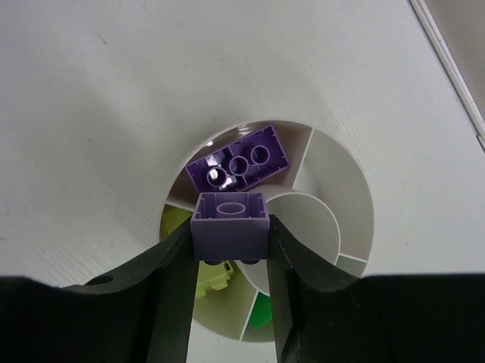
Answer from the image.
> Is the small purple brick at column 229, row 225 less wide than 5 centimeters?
Yes
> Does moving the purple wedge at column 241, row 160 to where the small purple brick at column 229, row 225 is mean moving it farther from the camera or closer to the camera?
Closer
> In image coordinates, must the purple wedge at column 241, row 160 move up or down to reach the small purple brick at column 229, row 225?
Down
